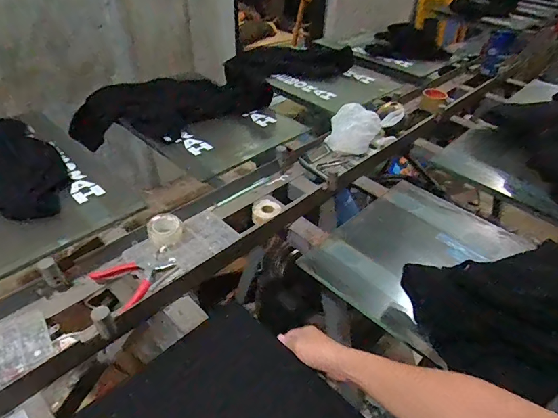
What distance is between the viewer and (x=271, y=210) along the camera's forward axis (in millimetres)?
817

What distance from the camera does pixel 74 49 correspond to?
1715mm

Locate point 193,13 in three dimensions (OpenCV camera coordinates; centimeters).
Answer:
(-46.6, -106.9, 209.1)

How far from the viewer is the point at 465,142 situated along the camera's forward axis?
4.247ft

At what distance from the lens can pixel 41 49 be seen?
162.1 centimetres

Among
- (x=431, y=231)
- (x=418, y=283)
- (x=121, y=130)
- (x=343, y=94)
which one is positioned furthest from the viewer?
(x=343, y=94)

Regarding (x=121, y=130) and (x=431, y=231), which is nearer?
(x=431, y=231)

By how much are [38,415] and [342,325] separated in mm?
460

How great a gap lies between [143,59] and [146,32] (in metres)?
0.136

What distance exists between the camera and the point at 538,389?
0.577m

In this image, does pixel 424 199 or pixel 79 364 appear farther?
pixel 424 199

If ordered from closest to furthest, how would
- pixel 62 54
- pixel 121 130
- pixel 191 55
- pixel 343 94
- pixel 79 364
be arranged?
pixel 79 364 < pixel 121 130 < pixel 343 94 < pixel 62 54 < pixel 191 55

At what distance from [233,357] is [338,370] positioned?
171 millimetres

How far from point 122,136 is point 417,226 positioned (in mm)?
920

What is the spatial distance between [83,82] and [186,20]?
67.3 cm

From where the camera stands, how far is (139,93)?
1265 mm

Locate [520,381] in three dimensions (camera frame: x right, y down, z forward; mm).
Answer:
(390, 278, 591)

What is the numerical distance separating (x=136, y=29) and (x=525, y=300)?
7.007 ft

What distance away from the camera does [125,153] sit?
122.1 cm

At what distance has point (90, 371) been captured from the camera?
57.9 centimetres

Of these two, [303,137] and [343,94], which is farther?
[343,94]

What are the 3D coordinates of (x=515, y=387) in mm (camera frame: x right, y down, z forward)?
(385, 290, 595)

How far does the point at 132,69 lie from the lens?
1.883 metres
